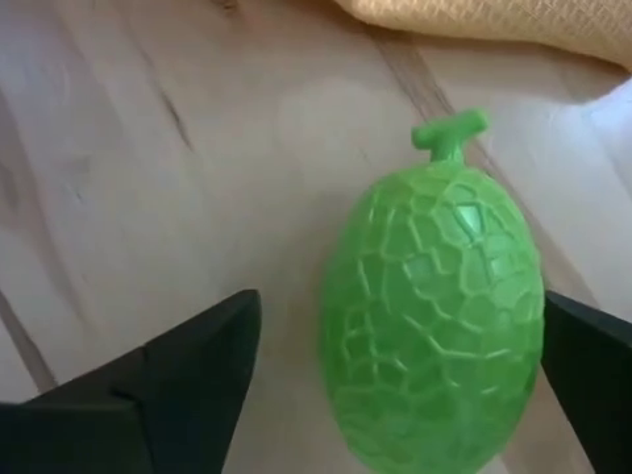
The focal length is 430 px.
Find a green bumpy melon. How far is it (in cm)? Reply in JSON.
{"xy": [433, 310], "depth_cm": 8.1}
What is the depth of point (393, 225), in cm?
8.6
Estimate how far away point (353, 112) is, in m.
0.128
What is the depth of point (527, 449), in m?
0.123
